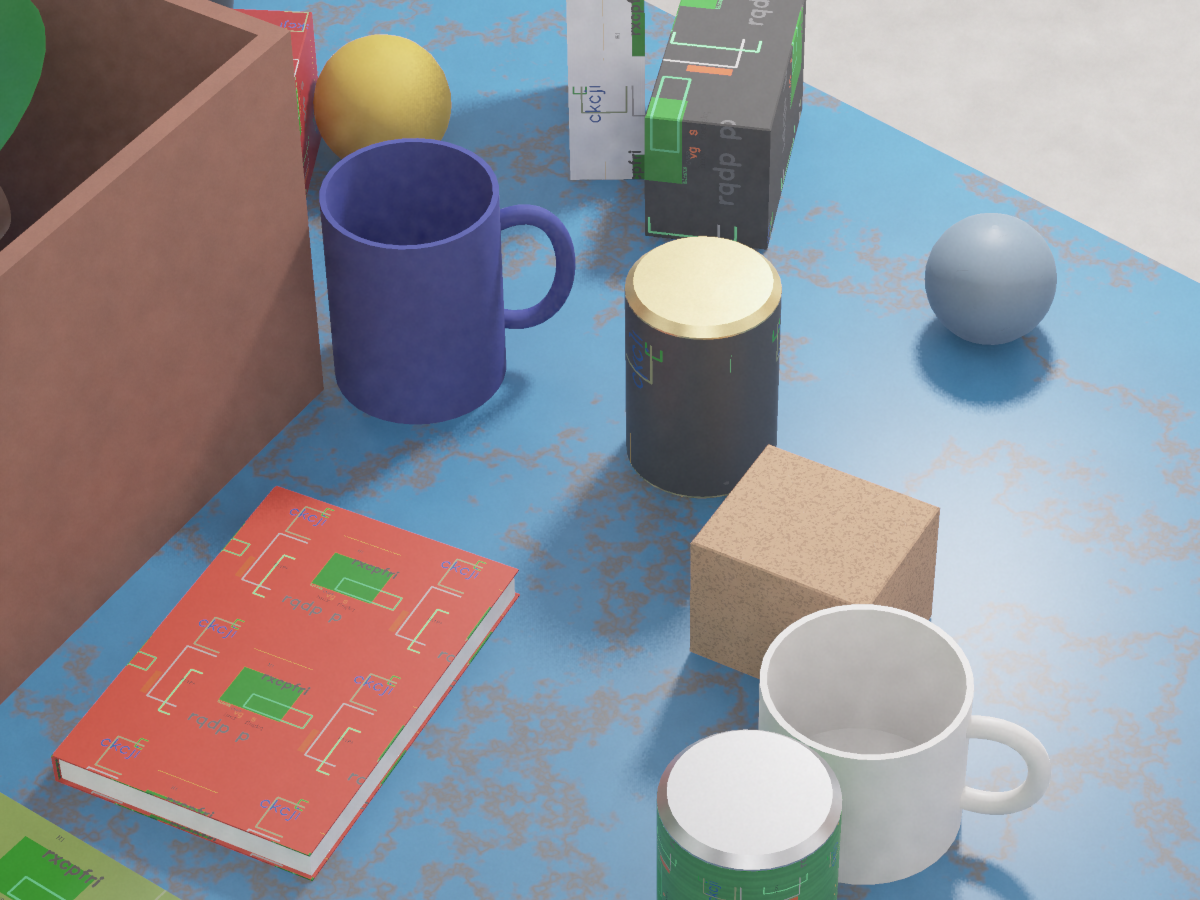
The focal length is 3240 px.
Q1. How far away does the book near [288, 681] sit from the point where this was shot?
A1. 1.47 meters

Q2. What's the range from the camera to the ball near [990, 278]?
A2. 1.61 meters

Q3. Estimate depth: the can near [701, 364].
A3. 1.51 meters

